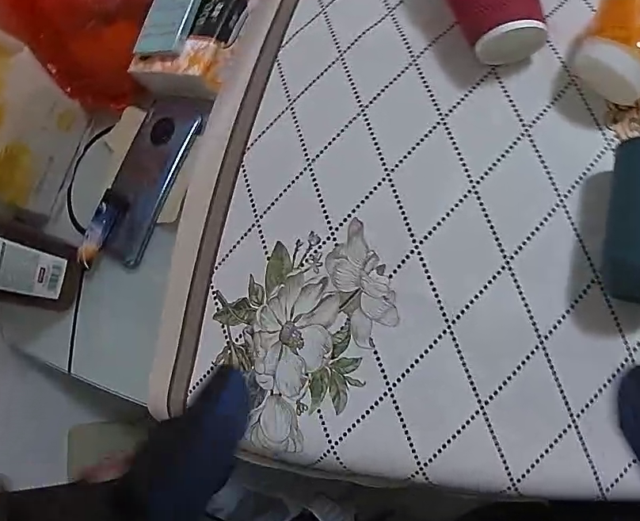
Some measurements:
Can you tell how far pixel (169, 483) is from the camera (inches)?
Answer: 3.3 in.
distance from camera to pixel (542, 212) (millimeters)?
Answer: 332 mm.
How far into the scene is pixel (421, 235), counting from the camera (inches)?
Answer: 14.1 in.
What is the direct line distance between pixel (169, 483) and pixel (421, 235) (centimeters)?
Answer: 30.1 cm.
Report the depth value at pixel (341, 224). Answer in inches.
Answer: 15.1 in.
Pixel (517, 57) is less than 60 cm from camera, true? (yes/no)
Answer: Yes.
